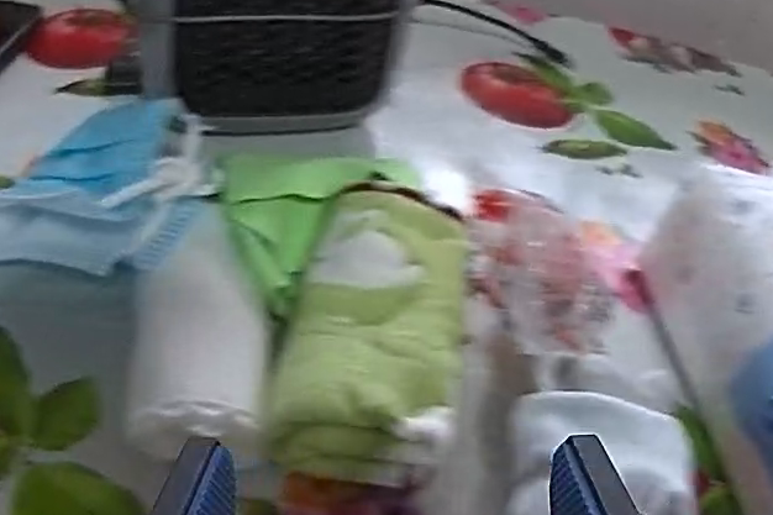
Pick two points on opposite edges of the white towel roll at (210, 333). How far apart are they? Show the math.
True size ≈ 4.1 cm
Edge pixels: (136, 327), (269, 338)
Size in pixels = √((269 − 136)² + (338 − 327)²) = 133 px
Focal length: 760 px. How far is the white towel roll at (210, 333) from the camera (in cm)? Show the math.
Depth = focal length × true size / size in pixels = 760 × 4.1 / 133 = 23.4 cm
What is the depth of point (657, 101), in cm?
45.2
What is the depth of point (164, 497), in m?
0.10
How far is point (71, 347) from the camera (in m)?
0.23
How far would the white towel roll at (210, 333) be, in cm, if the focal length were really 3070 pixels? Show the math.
Depth = focal length × true size / size in pixels = 3070 × 4.1 / 133 = 94.6 cm
